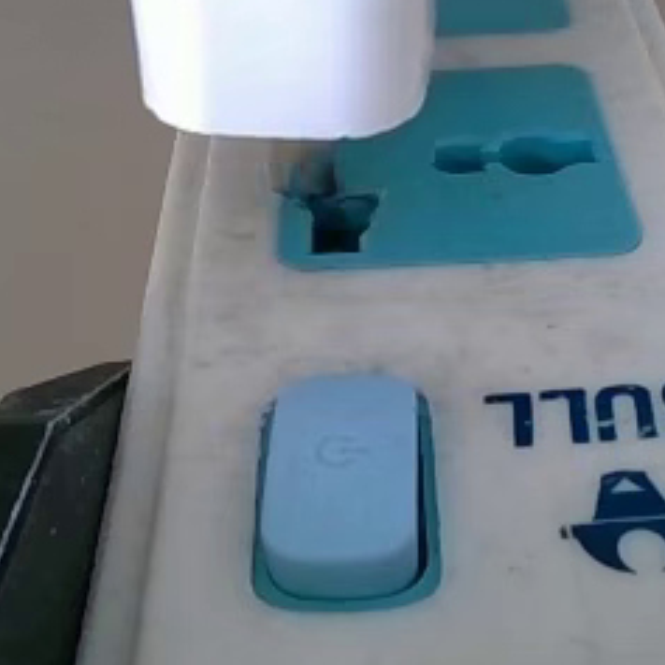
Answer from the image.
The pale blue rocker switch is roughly 1cm across.
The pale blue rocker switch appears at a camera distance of 8cm.
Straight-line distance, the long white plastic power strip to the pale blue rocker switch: 1cm.
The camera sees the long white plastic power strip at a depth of 8cm.
